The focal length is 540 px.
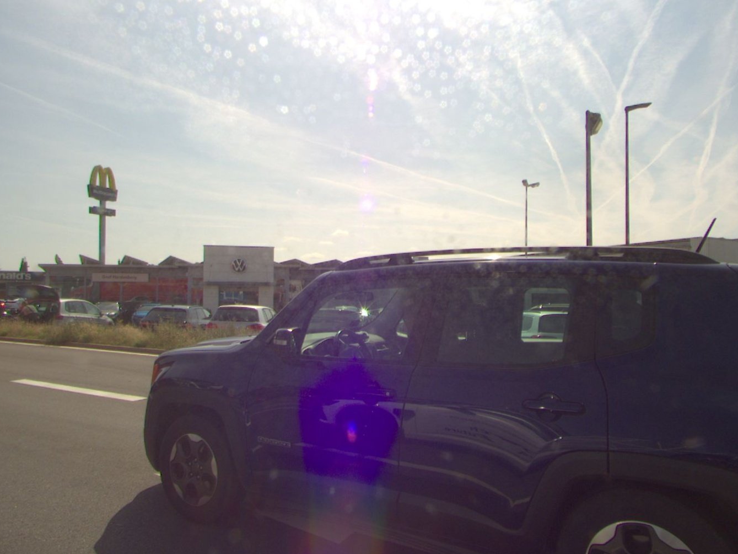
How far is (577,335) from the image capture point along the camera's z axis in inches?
94.6

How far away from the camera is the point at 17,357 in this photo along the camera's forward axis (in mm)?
11437

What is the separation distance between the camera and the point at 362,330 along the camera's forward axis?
15.0 ft

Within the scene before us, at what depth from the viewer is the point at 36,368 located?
10023mm

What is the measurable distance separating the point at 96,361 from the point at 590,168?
32.6 feet

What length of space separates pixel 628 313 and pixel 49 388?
27.1ft

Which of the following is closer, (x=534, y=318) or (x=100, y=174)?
(x=534, y=318)

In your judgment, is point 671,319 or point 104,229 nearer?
point 671,319

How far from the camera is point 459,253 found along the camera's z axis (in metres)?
2.82

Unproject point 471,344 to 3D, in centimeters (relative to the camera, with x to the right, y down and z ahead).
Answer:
(65, 41, 348)

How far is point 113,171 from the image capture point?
5256 cm

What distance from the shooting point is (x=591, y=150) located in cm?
855

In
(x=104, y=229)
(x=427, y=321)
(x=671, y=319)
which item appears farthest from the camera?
(x=104, y=229)

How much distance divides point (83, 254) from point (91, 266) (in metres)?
0.98

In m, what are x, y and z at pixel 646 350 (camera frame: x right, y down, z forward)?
(1.13, 0.29, 2.23)

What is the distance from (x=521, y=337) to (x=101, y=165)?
56456 mm

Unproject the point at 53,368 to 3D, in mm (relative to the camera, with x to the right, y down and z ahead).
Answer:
(-5904, 1653, 9976)

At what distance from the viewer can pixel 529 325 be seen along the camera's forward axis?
2566 millimetres

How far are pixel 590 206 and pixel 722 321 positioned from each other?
678cm

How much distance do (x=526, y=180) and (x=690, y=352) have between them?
126 ft

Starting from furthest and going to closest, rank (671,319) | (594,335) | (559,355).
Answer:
(559,355) > (594,335) > (671,319)

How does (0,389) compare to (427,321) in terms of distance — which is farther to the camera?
(0,389)

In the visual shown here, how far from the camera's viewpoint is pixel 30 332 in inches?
611
